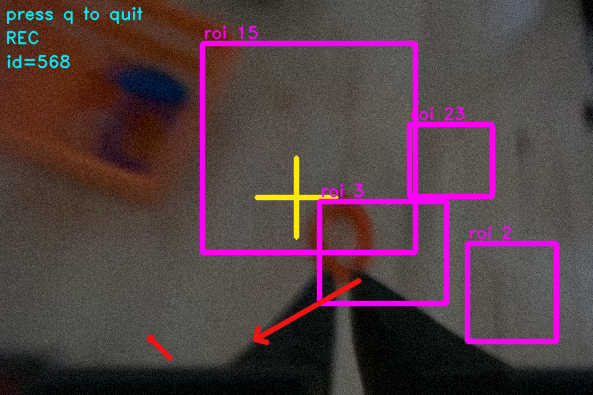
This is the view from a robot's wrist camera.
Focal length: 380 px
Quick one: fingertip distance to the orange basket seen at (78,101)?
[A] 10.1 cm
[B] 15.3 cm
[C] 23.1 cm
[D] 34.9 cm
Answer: C
